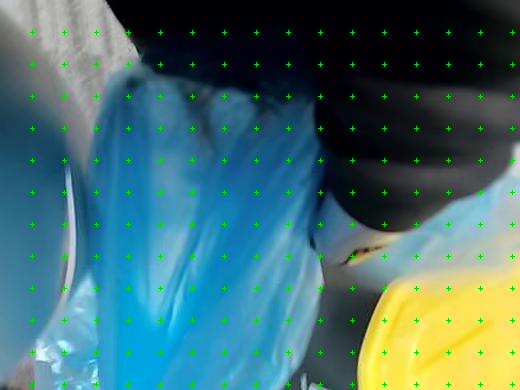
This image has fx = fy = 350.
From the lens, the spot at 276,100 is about 0.101 m away.
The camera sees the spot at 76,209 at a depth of 0.116 m.
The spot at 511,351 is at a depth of 0.326 m.
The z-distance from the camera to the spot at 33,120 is 0.133 m.
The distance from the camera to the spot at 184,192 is 0.113 m.
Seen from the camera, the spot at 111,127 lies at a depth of 0.108 m.
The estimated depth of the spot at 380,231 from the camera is 0.083 m.
